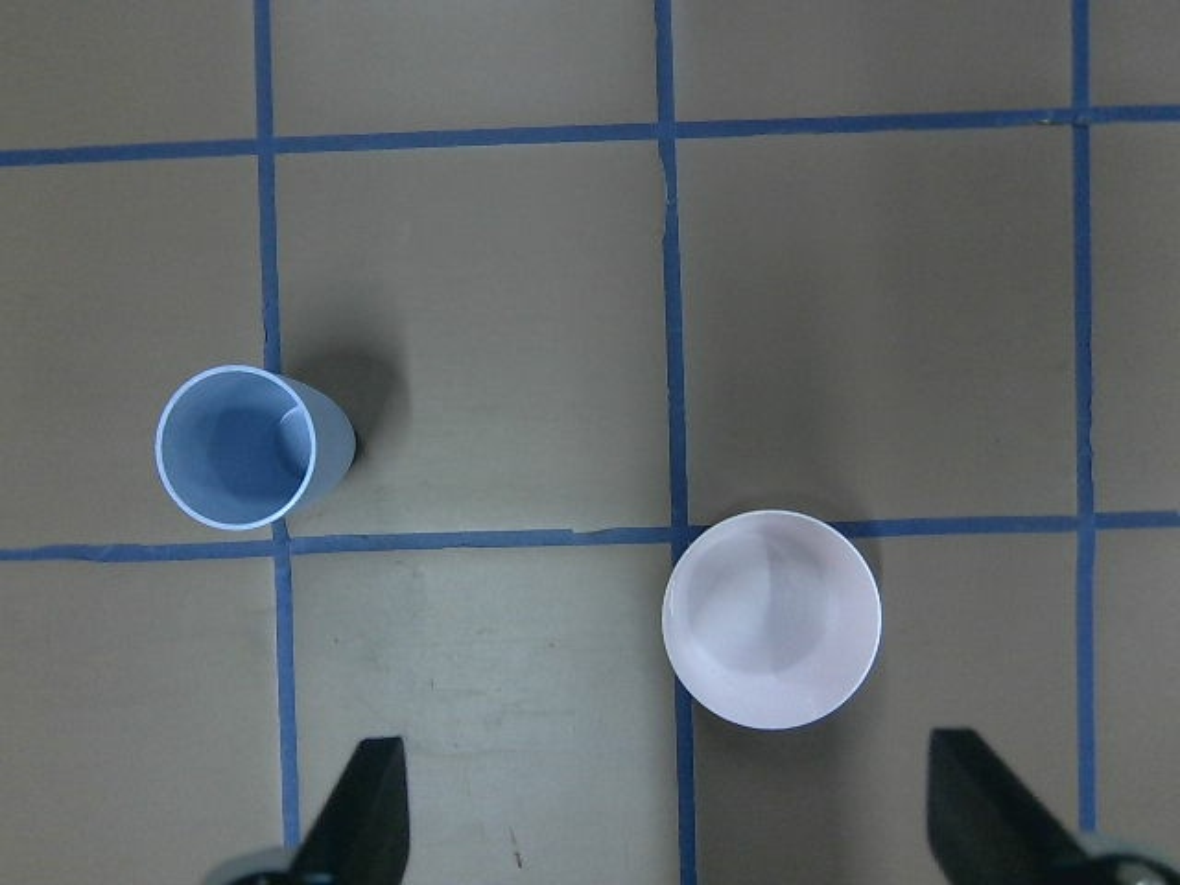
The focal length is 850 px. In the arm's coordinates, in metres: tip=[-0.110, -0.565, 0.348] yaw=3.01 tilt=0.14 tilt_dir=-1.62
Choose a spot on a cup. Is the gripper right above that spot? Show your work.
Cup: at (251, 443)
Where the gripper would land: (628, 555)
Offset right in the picture ≈ -0.217 m
Offset up in the picture ≈ 0.071 m
Picture right, in the arm's axes = (cos(yaw), sin(yaw)) = (cos(3.01), sin(3.01)) = (-0.991, 0.131)
Picture up, in the arm's axes = (-sin(yaw), cos(yaw)) = (-0.131, -0.991)
Move = offset right * picture right + offset up * picture up = -0.217 * (-0.991, 0.131) + 0.071 * (-0.131, -0.991) = (0.206, -0.099) m
New position = tip + move = (-0.110, -0.565) + (0.206, -0.099) = (0.096, -0.664) m
Distance to move = sqrt(0.206^2 + (-0.099)^2) = 0.229 m
Lined up (within 0.02 m)? 0.229 >= 0.02, so no
